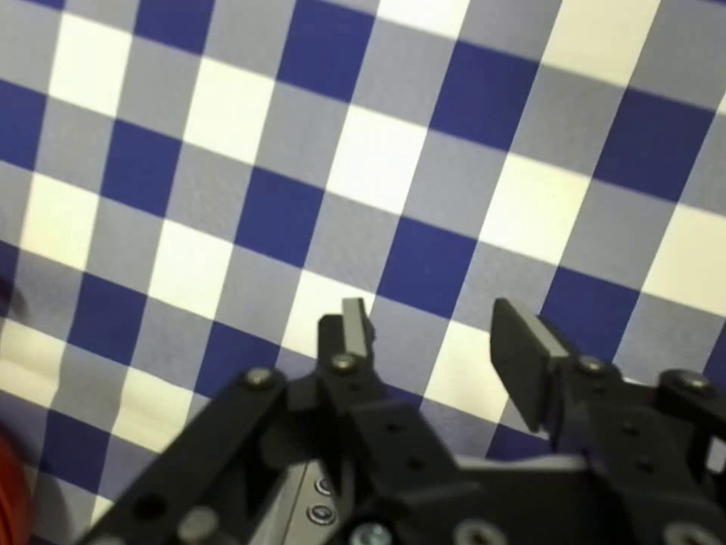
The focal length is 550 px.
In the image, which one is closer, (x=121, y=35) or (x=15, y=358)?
(x=121, y=35)

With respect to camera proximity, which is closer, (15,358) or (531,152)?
(531,152)

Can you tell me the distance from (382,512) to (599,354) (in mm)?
226

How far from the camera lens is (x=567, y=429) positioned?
4.55 inches

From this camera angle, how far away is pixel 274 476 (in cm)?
11.8

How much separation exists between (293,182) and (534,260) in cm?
12.7

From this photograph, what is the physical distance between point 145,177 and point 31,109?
76 mm

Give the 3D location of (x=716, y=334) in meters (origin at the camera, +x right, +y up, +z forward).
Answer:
(0.167, -0.030, 0.275)

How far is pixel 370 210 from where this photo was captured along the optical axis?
285 mm

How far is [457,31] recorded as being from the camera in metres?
0.268

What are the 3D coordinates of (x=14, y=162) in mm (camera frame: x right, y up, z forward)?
(-198, 63, 303)

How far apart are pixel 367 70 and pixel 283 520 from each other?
0.693ft

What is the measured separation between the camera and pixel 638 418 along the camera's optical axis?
0.104 metres

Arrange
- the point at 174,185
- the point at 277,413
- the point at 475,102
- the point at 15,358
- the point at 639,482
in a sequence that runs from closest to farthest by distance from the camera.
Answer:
the point at 639,482, the point at 277,413, the point at 475,102, the point at 174,185, the point at 15,358

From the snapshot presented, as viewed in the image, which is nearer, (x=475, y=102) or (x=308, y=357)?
(x=475, y=102)

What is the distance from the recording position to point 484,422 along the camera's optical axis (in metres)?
0.294

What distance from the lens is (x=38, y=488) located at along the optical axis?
0.332m

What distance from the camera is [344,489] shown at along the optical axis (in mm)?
114

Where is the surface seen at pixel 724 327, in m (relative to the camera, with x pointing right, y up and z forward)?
(0.171, -0.026, 0.275)

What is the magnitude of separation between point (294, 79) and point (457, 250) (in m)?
0.119

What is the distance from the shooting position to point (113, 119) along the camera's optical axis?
11.54 inches

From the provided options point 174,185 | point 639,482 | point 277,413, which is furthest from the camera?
point 174,185

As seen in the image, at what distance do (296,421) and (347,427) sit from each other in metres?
0.014
